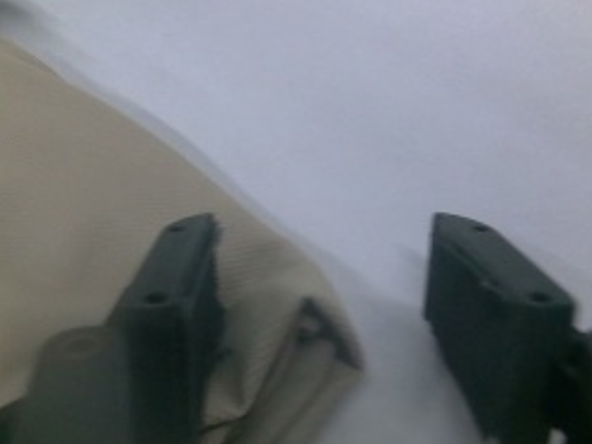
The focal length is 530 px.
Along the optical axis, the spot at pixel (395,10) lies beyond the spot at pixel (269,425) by 2.7 in.
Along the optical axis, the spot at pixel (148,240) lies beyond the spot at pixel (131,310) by 1.4 in.
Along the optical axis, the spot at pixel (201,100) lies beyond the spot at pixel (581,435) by 3.1 in.
